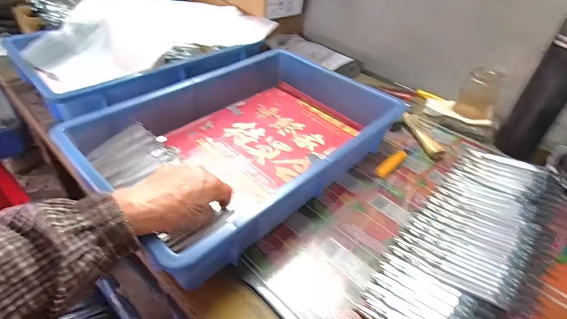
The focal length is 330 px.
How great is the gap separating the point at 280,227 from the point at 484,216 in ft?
0.90

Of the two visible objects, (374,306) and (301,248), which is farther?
(301,248)

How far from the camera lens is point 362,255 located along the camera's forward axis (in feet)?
1.31

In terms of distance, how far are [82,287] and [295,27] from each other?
2.573 ft

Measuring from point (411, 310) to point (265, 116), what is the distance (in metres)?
0.40

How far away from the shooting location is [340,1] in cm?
74.2

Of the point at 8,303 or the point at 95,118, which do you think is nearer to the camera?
the point at 8,303

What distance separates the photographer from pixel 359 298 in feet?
1.16

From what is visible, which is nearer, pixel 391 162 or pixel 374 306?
pixel 374 306

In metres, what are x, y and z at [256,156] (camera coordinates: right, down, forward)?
(-0.042, -0.005, 0.518)

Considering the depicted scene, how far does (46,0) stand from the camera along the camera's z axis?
0.74 m

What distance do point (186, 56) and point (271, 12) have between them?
246 millimetres

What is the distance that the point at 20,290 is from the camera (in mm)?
230

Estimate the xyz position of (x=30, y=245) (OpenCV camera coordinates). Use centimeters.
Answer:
(-18.8, 6.4, 24.4)

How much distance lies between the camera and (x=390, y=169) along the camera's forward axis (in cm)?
50.7

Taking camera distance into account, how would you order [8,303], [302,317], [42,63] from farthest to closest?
[42,63]
[302,317]
[8,303]

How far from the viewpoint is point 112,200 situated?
0.28 metres

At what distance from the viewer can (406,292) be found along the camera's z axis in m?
0.35

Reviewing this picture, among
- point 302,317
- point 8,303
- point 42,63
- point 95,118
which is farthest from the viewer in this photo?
point 42,63

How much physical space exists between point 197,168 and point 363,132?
0.773 feet

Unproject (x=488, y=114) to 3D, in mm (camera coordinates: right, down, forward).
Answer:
(385, -84, 617)

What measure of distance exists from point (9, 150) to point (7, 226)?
630mm

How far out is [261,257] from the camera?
38.2cm
